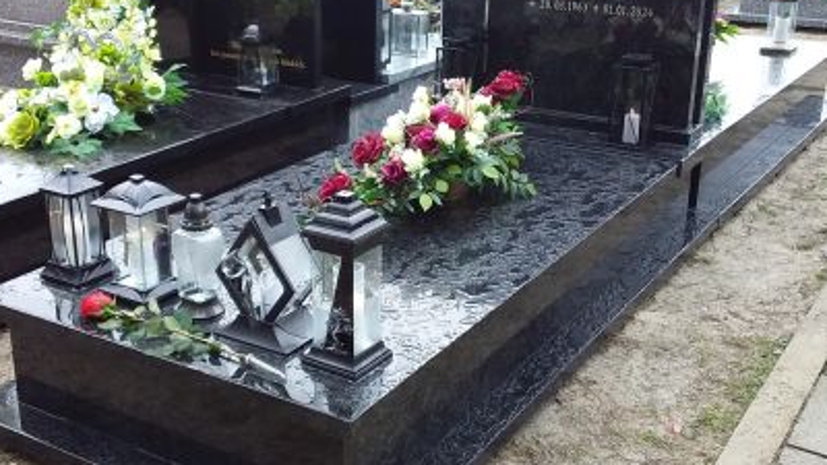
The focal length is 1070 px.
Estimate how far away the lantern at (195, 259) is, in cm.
207.4
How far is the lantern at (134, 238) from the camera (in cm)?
218.9
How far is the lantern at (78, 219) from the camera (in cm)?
250.6
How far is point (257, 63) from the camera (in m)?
3.901
